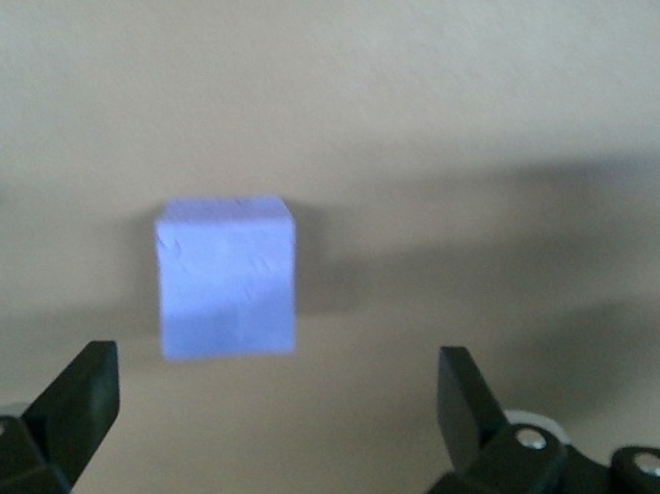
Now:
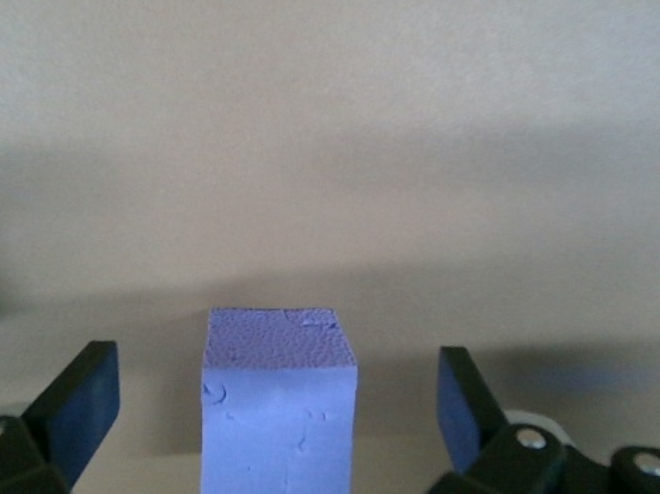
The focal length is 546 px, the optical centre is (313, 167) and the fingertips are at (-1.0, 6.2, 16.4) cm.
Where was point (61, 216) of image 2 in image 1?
[31, 119]
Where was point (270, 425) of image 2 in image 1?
[220, 276]
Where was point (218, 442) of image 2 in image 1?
[176, 292]
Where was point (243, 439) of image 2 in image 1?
[198, 290]
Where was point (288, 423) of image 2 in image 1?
[237, 274]
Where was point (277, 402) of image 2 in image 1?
[225, 255]
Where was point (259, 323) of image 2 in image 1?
[212, 206]
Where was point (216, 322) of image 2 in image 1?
[174, 207]
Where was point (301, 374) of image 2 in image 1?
[245, 231]
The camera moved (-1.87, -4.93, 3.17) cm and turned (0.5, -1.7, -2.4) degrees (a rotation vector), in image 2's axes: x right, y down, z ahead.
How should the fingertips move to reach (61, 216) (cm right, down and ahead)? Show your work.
Match in image 1: (31, 119)
Lens distortion: small
Corrected for the turn = (31, 119) rotated by (-0.5, 1.7, 2.4) degrees = (54, 113)
Disparity in y = 113 - 216 = -103 px
Pixels from centre = 113 - 167 = -54 px
Depth = (focal length × move down - pixels from centre × move ahead) / disparity = (546 × (-4.93) - (-54) × 3.17) / (-103) = (-2691.78 - (-171.18)) / (-103) = -2520.6 / (-103) = 24.5 cm
Right of the camera = (x - centre x) × depth / focal length = (61 - 313) × 24.5 / 546 = -11.3 cm
Down from the camera = (y - centre y) × depth / focal length = (216 - 167) × 24.5 / 546 = 2.2 cm
From the fingertips = (right, down, depth) - fingertips = (-11.3, 2.2, 24.5) - (-1.0, 6.2, 16.4) = (-10.3, -4.0, 8.1) cm
Would closing now pinch that exact spot? no
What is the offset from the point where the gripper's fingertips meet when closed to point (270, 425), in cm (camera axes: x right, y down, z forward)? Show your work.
Match in image 1: (220, 276)
Lens distortion: small
Corrected for the turn = (220, 276) rotated by (-0.5, 1.7, 2.4) degrees = (232, 277)
Disparity in y = 277 - 425 = -148 px
Pixels from centre = 277 - 167 = 110 px
Depth = (focal length × move down - pixels from centre × move ahead) / disparity = (546 × (-4.93) - 110 × 3.17) / (-148) = (-2691.78 - 348.7) / (-148) = -3040.48 / (-148) = 20.5 cm
Right of the camera = (x - centre x) × depth / focal length = (270 - 313) × 20.5 / 546 = -1.6 cm
Down from the camera = (y - centre y) × depth / focal length = (425 - 167) × 20.5 / 546 = 9.7 cm
From the fingertips = (right, down, depth) - fingertips = (-1.6, 9.7, 20.5) - (-1.0, 6.2, 16.4) = (-0.6, 3.5, 4.1) cm
Would closing now pinch that exact spot? no
